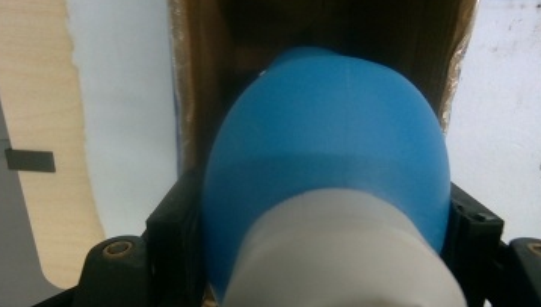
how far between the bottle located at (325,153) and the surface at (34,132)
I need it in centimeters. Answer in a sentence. The segment joining the bottle located at (325,153) and the surface at (34,132) has a length of 33.4 centimetres.
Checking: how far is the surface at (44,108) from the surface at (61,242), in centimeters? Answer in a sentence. A straight line from the surface at (44,108) to the surface at (61,242) would be 14.3 centimetres long.
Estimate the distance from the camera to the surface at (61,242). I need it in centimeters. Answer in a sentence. The distance between the lens and the surface at (61,242) is 34.4 centimetres.
